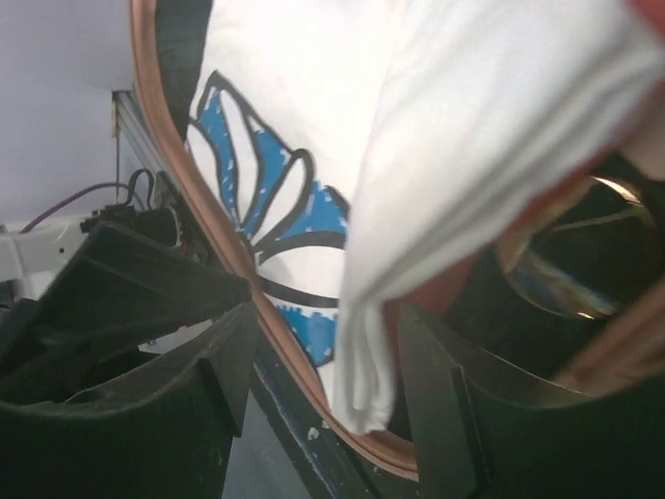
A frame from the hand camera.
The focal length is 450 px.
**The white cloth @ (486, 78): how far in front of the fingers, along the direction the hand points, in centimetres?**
About 3.8cm.

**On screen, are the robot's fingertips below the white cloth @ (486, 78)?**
Yes.

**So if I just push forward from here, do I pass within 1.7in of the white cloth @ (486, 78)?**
No.

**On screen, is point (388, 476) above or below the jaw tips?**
Below.

